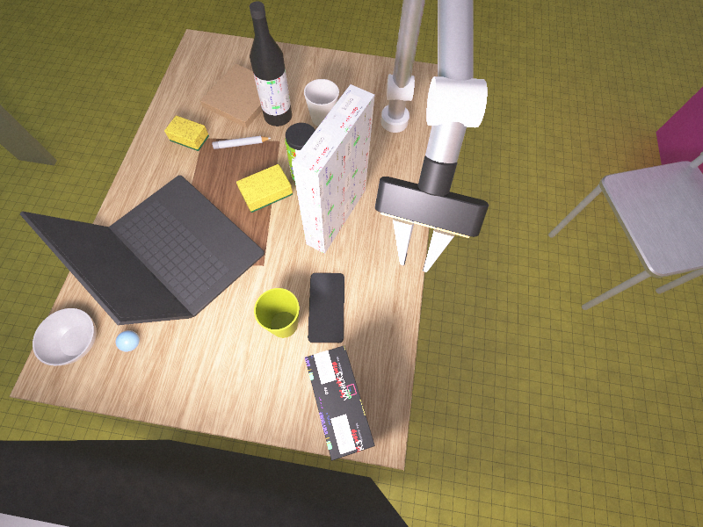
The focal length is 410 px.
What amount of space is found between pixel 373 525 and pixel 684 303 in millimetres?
1972

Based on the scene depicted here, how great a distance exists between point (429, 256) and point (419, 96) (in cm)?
70.1

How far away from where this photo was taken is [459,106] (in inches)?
18.95

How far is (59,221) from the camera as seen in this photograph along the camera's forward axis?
2.661 ft

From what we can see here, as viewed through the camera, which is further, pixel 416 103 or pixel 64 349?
pixel 416 103

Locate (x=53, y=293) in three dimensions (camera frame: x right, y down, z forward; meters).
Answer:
(-1.344, 0.137, 1.830)

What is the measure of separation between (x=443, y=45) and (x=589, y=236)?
6.099ft

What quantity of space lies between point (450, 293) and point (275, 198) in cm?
114.7

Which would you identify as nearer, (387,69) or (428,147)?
(428,147)

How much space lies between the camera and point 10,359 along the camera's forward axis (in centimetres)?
171.1

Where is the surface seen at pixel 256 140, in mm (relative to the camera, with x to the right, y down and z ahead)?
(-245, -314, 1041)

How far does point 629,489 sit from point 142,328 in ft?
6.02

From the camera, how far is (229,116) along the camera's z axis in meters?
1.07

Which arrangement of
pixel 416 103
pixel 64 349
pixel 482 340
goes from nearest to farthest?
pixel 64 349, pixel 416 103, pixel 482 340

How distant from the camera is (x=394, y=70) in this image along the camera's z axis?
933mm

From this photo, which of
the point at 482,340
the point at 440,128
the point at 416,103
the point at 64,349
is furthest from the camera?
the point at 482,340

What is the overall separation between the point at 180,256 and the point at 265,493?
52.0 cm

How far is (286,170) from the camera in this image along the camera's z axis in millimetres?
1025

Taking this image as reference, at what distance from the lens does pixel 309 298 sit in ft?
2.90

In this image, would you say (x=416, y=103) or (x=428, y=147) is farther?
(x=416, y=103)

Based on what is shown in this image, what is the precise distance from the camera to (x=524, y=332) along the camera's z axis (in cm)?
181.1

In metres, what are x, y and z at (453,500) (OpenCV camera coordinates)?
(0.390, 0.901, 1.545)

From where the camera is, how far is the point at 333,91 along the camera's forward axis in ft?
3.42
